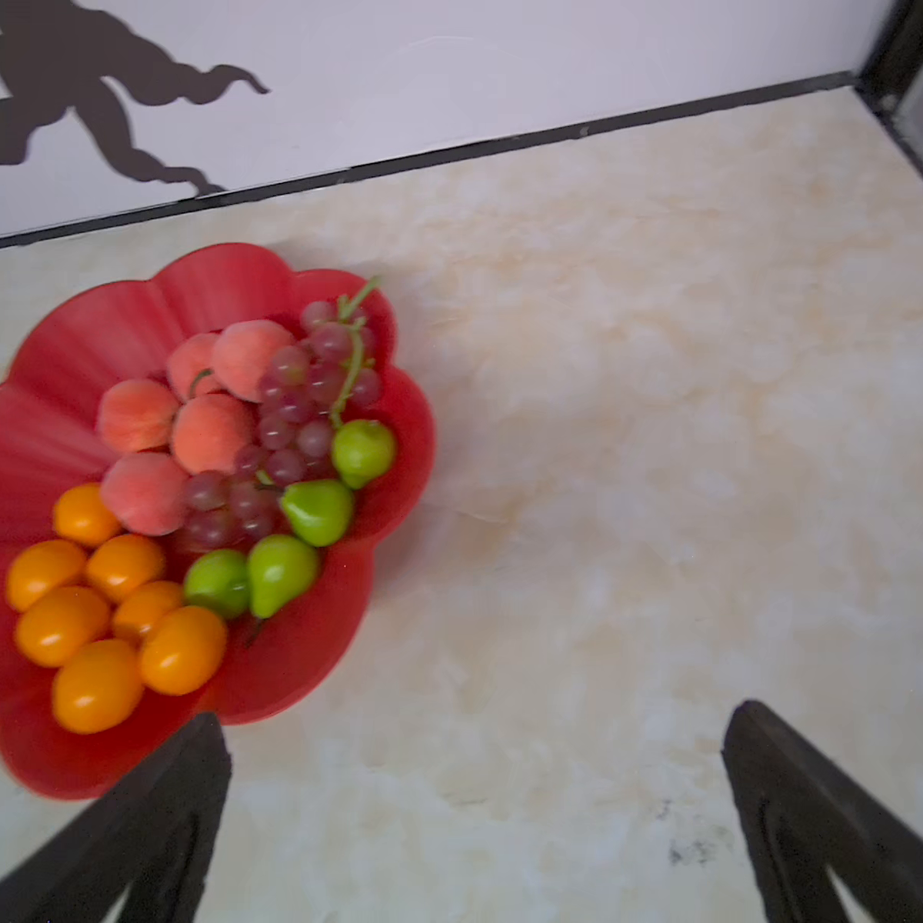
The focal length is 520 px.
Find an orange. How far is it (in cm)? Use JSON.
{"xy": [94, 684], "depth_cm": 20.8}
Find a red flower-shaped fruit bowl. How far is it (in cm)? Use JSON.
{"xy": [23, 447], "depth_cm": 28.1}
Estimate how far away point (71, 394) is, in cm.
29.4
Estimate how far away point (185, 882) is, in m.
0.08
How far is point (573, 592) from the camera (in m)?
0.25
